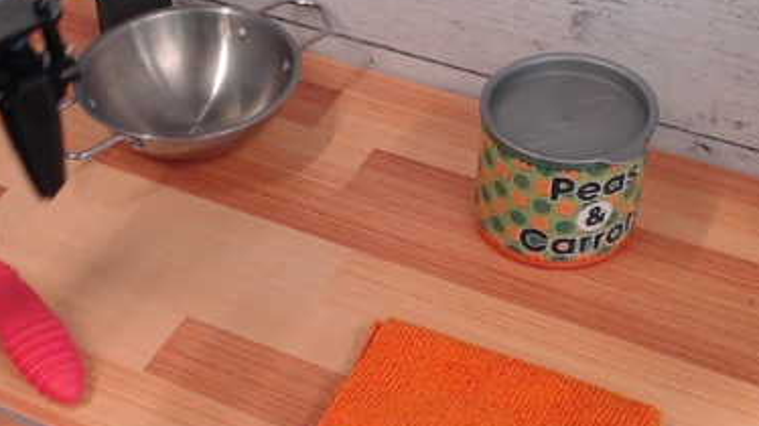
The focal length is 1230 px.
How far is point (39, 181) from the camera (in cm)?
43.0
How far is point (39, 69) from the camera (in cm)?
40.5
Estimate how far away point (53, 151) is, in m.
0.42
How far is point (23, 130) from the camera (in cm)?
41.2
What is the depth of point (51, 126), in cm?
41.7
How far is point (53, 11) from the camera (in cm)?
40.1
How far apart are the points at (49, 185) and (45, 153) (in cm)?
1.5
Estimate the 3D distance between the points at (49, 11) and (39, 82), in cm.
2.3
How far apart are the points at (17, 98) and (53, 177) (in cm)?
3.7
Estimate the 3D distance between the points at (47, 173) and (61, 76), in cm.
3.5
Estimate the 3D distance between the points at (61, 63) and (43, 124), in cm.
2.1
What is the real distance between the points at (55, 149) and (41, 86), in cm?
2.7
